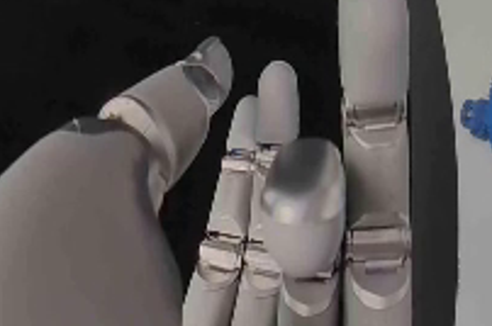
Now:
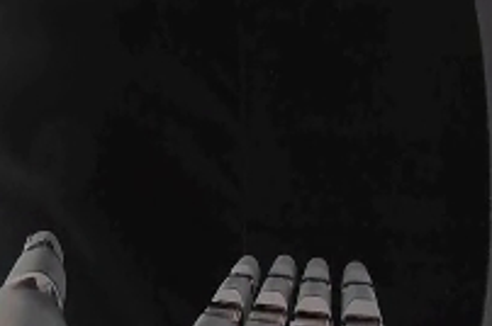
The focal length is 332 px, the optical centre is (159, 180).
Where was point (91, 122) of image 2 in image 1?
[5, 119]
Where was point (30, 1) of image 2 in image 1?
out of view
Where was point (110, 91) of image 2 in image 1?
[33, 95]
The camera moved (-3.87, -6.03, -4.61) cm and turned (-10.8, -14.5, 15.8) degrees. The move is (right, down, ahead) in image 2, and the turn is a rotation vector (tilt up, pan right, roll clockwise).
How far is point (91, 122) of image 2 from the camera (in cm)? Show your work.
Same point in image 1: (5, 119)
Lens distortion: too large to triangulate
Depth ≈ 79.8 cm
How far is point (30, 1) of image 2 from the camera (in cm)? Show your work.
Same point in image 1: out of view, so can't triangulate
Depth ≈ 92.4 cm
